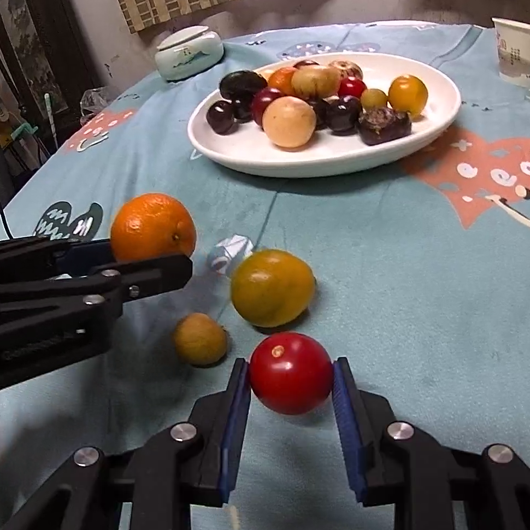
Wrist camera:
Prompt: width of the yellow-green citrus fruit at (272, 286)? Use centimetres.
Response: around 3.9 centimetres

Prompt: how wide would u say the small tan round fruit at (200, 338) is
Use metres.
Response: around 0.030 metres

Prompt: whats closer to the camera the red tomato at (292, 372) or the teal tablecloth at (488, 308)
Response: the red tomato

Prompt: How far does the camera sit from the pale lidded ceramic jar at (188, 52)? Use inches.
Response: around 19.0 inches

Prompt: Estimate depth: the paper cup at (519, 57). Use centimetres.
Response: around 26.2 centimetres

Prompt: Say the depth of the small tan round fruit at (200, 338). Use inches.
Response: around 6.4 inches

